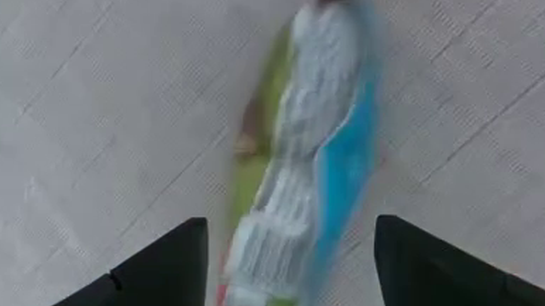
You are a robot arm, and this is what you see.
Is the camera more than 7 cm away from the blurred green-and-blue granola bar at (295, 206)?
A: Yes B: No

A

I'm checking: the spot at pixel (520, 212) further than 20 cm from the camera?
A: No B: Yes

A

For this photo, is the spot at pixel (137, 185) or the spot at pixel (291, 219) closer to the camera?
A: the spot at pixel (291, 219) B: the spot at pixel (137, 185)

A

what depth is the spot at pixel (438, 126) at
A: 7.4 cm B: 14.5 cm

B

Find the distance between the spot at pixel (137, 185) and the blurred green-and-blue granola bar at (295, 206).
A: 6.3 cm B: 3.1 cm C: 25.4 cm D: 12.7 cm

A

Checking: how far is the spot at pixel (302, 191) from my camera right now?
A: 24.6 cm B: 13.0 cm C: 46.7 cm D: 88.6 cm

B

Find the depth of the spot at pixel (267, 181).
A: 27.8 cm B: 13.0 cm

B

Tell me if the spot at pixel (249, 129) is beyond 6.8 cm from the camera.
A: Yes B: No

A

